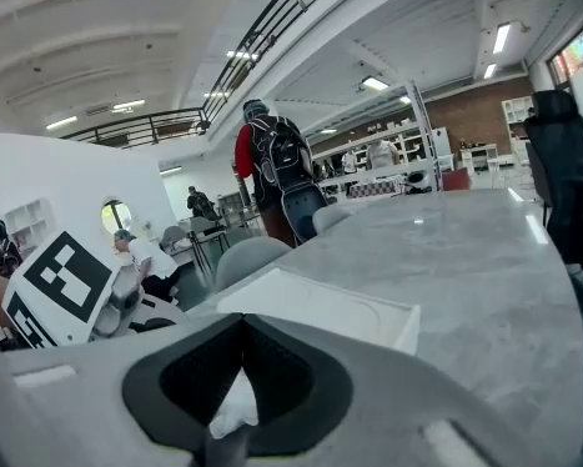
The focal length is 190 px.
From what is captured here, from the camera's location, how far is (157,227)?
252.6 cm

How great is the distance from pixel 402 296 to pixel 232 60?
4.671 metres

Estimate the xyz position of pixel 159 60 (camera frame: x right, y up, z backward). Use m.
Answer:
(-3.344, 4.806, -3.132)

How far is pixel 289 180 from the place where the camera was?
1.226 meters

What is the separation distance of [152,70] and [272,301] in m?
6.744

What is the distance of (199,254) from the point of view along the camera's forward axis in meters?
2.754

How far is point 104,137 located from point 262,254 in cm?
528.3

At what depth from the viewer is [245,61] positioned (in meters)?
2.723

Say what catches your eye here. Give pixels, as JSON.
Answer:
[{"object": "paper", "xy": [234, 406]}]

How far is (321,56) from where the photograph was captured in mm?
1959

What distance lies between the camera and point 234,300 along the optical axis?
294 millimetres

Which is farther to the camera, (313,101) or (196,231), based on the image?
(313,101)

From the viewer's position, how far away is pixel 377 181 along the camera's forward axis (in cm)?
306.9

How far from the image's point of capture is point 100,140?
2.685 m

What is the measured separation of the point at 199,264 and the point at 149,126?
12.874 feet

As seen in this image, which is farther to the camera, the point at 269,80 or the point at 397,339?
the point at 269,80

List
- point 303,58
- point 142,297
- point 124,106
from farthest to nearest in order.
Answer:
point 124,106 → point 303,58 → point 142,297

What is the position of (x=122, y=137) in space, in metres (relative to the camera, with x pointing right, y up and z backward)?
(-3.955, 2.334, -3.066)
